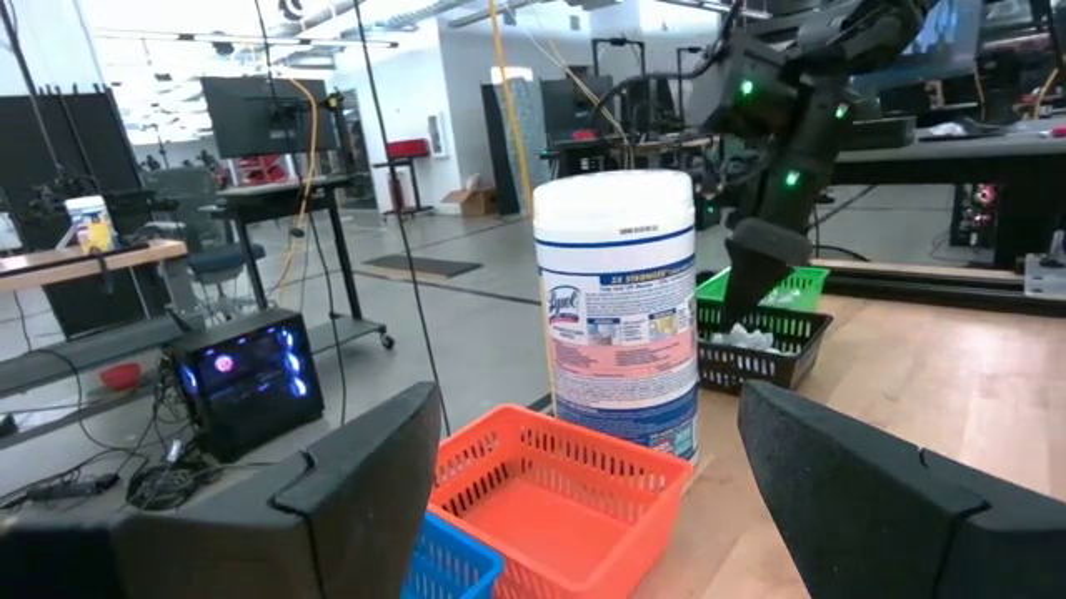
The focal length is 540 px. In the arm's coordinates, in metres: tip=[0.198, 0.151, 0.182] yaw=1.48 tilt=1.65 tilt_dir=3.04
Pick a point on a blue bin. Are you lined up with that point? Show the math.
Blue bin: pixel (457, 568)
Where the gripper would land if lowered vertically: below the image
Offset right in the image: about -0.070 m
Offset up in the image: about 0.125 m
Image right, in the arm's axes = (cos(yaw), sin(yaw)) = (cos(1.48), sin(1.48)) = (0.091, 0.996)
Image up, in the arm's axes = (-sin(yaw), cos(yaw)) = (-0.996, 0.091)
Move = offset right * image right + offset up * image up = -0.070 * (0.091, 0.996) + 0.125 * (-0.996, 0.091) = (-0.131, -0.058) m
Goal = tip + move = (0.198, 0.151) + (-0.131, -0.058) = (0.067, 0.093) m
Distance to move = sqrt((-0.131)^2 + (-0.058)^2) = 0.143 m
Lined up (within 0.02 m)? 0.143 >= 0.02, so no
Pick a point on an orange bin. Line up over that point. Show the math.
Orange bin: pixel (557, 491)
Where the gripper would land if lowered vertically: below the image
Offset right in the image: about -0.020 m
Offset up in the image: about 0.230 m
Image right, in the arm's axes = (cos(yaw), sin(yaw)) = (cos(1.48), sin(1.48)) = (0.091, 0.996)
Image up, in the arm's axes = (-sin(yaw), cos(yaw)) = (-0.996, 0.091)
Move = offset right * image right + offset up * image up = -0.020 * (0.091, 0.996) + 0.230 * (-0.996, 0.091) = (-0.231, 0.001) m
Goal = tip + move = (0.198, 0.151) + (-0.231, 0.001) = (-0.033, 0.152) m
Distance to move = sqrt((-0.231)^2 + 0.001^2) = 0.231 m
Lined up to begin with (within 0.02 m)? 0.231 >= 0.02, so no
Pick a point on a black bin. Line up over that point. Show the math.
Black bin: pixel (730, 365)
Where the gripper would land if lowered vertically: below the image
Offset right in the image: about 0.141 m
Offset up in the image: about 0.344 m
Image right, in the arm's axes = (cos(yaw), sin(yaw)) = (cos(1.48), sin(1.48)) = (0.091, 0.996)
Image up, in the arm's axes = (-sin(yaw), cos(yaw)) = (-0.996, 0.091)
Move = offset right * image right + offset up * image up = 0.141 * (0.091, 0.996) + 0.344 * (-0.996, 0.091) = (-0.330, 0.172) m
Goal = tip + move = (0.198, 0.151) + (-0.330, 0.172) = (-0.132, 0.323) m
Distance to move = sqrt((-0.330)^2 + 0.172^2) = 0.372 m
Lined up to begin with (within 0.02 m)? 0.372 >= 0.02, so no
